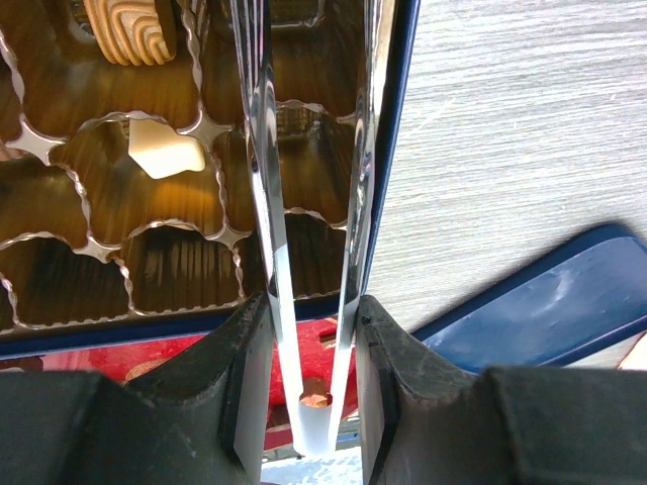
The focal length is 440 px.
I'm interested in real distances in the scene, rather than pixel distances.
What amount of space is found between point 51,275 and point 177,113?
110 millimetres

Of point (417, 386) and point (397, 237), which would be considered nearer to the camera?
point (417, 386)

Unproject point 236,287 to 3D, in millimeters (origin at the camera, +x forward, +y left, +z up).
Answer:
(183, 37, -19)

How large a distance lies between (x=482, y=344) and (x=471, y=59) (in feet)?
0.87

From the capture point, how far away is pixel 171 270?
18.8cm

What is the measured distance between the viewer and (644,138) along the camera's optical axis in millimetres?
215

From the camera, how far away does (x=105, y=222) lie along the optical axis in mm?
142

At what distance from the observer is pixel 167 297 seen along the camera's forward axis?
180 mm

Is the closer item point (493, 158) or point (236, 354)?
point (236, 354)

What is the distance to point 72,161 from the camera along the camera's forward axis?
126mm

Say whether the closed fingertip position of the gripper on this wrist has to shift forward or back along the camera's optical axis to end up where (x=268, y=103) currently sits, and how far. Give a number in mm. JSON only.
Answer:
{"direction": "back", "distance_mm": 58}

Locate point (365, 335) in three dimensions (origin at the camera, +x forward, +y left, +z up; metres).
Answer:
(0.101, -0.010, -0.022)

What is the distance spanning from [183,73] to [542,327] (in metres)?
0.35

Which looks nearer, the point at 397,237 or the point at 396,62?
the point at 396,62

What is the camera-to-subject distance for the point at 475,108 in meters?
0.18

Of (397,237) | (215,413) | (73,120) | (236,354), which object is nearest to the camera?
(215,413)

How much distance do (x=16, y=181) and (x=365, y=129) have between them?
0.442ft

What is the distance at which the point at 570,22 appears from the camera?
162 mm

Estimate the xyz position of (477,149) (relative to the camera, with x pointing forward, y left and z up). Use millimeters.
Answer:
(203, -71, 43)

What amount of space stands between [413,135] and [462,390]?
0.16 m

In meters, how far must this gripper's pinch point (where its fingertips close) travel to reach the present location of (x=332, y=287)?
0.04

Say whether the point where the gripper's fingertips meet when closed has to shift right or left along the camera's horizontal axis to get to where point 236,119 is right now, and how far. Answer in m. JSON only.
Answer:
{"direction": "left", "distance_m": 0.019}

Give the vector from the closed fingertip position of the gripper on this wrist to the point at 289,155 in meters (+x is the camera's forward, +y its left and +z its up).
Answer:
(0.025, 0.009, 0.054)

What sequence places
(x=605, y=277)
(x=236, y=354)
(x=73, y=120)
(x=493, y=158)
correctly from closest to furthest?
(x=236, y=354), (x=73, y=120), (x=493, y=158), (x=605, y=277)

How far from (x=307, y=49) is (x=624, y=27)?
0.12 meters

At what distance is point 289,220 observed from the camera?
20.6cm

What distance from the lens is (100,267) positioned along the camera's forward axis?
18.7cm
